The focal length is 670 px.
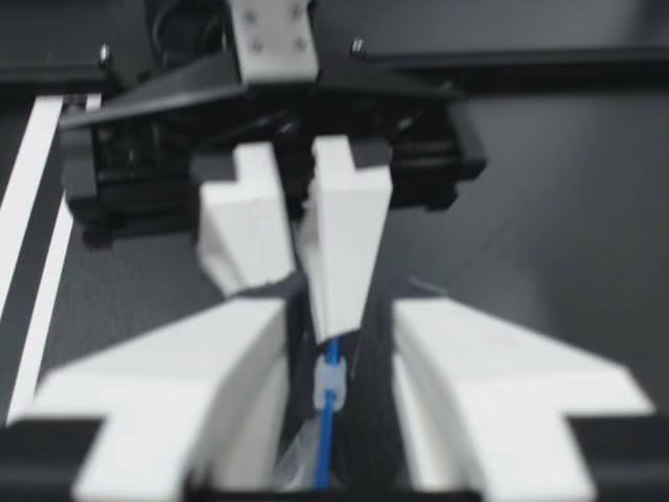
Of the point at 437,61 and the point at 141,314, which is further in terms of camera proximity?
the point at 437,61

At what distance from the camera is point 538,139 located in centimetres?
48.3

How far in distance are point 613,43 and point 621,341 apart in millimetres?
308

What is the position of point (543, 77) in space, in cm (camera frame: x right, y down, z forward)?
(17.3, -14.9, 54.3)

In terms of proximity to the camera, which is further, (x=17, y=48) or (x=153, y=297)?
(x=17, y=48)

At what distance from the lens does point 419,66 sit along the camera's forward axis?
0.540 m

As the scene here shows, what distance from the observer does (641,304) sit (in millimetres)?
396

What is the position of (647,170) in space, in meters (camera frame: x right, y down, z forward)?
(0.221, -0.063, 0.465)

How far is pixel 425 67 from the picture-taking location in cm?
53.9

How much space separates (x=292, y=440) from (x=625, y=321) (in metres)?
0.209

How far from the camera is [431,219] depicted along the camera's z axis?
1.417ft

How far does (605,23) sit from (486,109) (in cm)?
17.5

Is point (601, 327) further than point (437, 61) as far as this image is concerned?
No

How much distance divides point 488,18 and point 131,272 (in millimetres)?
387

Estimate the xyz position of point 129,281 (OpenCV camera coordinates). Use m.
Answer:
(-0.119, 0.012, 0.393)

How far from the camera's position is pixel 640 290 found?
1.320ft

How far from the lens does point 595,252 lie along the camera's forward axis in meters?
0.419

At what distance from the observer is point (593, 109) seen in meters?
0.505

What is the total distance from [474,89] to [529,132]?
0.059 metres

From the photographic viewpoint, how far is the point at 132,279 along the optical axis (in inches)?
15.52

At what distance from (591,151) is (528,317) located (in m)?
0.163
